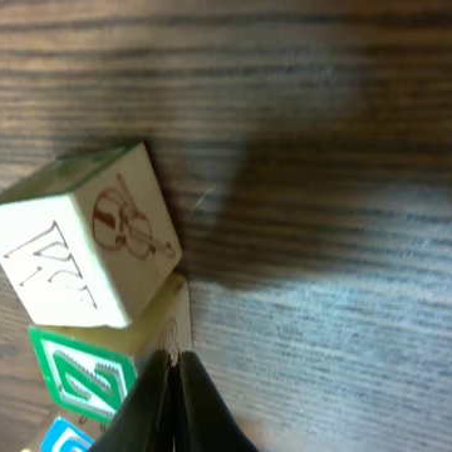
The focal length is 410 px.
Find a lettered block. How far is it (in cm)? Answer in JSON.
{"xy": [77, 225], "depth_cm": 7.5}
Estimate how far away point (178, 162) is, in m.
0.09
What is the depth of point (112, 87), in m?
0.09
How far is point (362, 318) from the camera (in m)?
0.09
